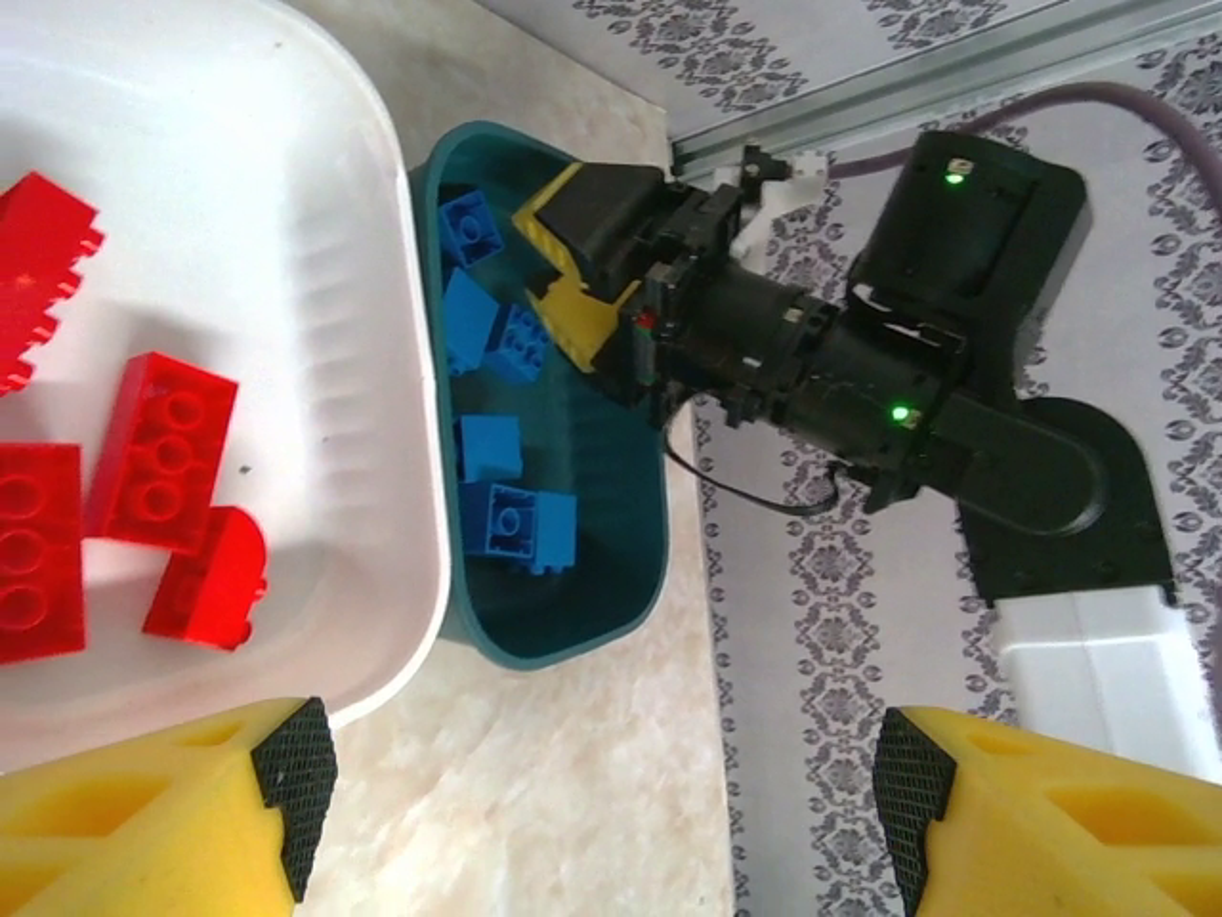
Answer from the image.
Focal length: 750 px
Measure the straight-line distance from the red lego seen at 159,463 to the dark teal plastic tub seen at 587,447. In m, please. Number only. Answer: 0.245
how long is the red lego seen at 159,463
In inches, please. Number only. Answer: 2.5
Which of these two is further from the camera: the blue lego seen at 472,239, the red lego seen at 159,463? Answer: blue lego
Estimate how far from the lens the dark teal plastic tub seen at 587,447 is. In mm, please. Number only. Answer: 450
